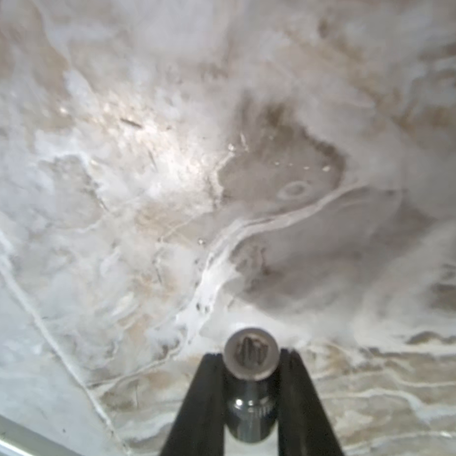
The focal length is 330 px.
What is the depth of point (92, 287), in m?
0.121
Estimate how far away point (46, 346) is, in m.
0.138
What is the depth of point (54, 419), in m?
0.159
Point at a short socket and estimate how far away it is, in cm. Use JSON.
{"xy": [251, 350], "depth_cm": 8.5}
